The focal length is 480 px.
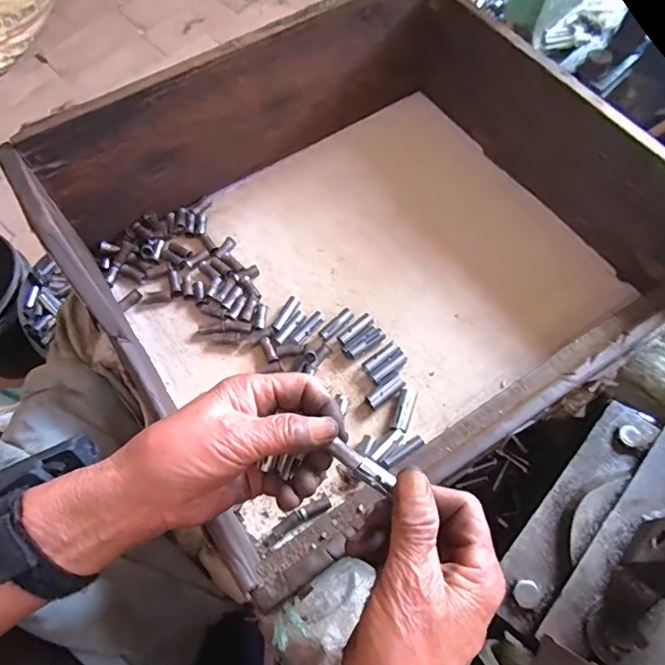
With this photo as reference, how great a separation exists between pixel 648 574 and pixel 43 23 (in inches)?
68.23

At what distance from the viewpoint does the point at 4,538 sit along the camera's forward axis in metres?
0.229

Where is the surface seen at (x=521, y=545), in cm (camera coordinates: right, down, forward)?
(14.4, 16.3, 35.0)

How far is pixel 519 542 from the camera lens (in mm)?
351

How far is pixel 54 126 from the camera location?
39.1cm

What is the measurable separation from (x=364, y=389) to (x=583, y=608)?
22.7cm

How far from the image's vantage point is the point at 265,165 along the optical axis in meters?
0.551

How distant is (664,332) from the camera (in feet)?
1.400

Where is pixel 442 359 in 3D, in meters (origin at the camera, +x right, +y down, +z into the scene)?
(0.099, 0.026, 0.427)

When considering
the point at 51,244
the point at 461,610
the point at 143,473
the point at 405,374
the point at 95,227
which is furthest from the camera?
the point at 95,227

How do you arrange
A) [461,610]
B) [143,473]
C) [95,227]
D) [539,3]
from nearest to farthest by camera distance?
[461,610] < [143,473] < [95,227] < [539,3]

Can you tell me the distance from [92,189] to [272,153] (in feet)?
0.634

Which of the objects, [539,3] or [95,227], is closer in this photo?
[95,227]

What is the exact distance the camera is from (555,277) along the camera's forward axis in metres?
0.471

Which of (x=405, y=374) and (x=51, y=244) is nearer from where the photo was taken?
(x=51, y=244)

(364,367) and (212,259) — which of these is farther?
(212,259)

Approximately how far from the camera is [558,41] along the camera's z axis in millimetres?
634

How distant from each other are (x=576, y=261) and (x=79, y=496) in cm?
46.9

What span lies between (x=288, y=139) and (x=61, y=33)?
1.198 meters

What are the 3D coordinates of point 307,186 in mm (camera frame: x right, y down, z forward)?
(-27, -157, 539)

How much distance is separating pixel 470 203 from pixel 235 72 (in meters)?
0.263

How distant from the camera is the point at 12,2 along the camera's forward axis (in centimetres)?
124.8

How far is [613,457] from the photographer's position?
0.383m
